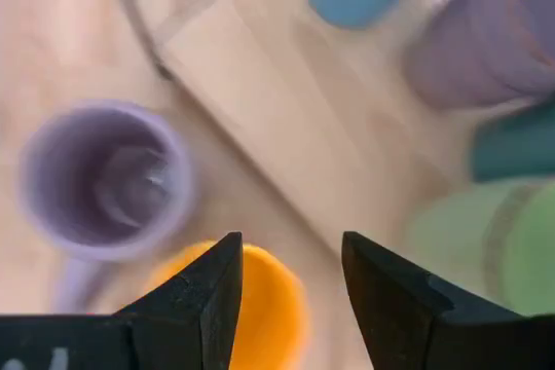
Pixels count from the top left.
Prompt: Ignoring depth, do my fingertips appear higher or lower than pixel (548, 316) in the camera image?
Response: In the camera image, the fingertips appear higher than pixel (548, 316).

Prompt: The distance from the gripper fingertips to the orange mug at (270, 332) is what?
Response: Close to 12.3 centimetres.

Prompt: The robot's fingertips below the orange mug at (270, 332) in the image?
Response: No.

